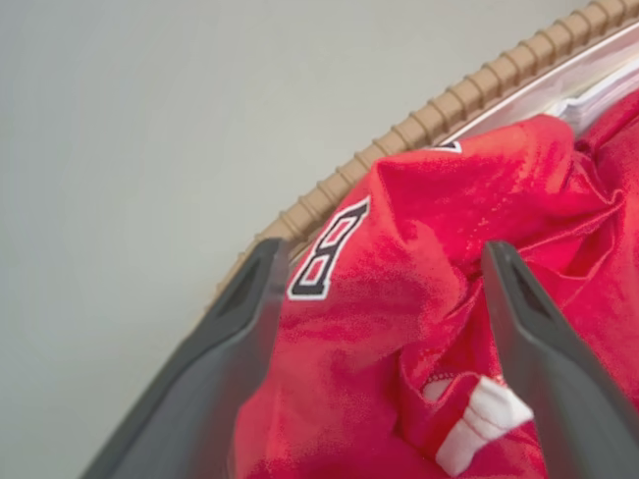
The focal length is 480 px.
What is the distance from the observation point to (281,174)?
300 millimetres

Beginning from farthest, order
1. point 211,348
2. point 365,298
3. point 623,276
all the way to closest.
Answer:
point 623,276 > point 365,298 > point 211,348

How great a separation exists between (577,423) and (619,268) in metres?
0.106

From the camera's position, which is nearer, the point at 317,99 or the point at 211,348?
the point at 211,348

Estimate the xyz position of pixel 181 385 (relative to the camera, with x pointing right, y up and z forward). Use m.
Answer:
(-0.020, -0.021, 0.072)

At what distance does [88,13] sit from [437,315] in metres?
0.331

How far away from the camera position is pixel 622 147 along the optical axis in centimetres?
15.1

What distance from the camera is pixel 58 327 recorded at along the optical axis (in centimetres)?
30.3

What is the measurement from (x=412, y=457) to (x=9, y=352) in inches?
10.75

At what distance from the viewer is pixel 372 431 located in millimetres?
123

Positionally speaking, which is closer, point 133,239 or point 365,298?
point 365,298

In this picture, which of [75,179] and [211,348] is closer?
[211,348]

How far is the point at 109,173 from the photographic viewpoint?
0.314 metres

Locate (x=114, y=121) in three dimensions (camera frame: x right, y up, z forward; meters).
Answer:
(-0.130, 0.077, 0.319)

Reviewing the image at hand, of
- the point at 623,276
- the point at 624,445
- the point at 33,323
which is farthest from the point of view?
the point at 33,323

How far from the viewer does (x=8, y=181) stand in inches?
12.64

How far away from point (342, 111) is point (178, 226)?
0.408 feet

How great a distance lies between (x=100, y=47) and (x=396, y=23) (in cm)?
19.8

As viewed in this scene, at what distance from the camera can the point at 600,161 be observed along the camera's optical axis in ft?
0.509

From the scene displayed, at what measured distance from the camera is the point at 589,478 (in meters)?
0.057

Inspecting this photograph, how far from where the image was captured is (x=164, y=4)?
1.080 ft

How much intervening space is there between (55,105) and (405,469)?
12.47 inches

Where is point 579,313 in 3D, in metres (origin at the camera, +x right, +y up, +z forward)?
(0.087, -0.025, 0.151)
